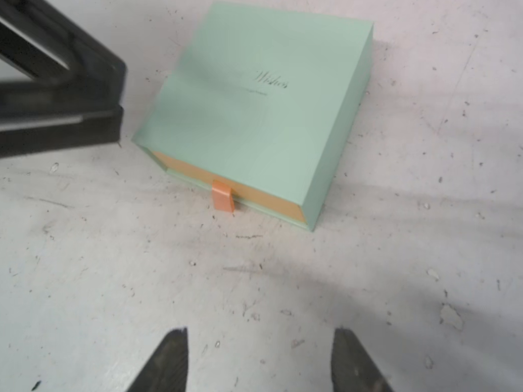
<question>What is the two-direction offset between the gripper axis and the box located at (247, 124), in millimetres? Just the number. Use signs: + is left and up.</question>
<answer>9, 28</answer>
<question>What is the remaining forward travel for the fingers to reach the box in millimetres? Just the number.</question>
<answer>86</answer>
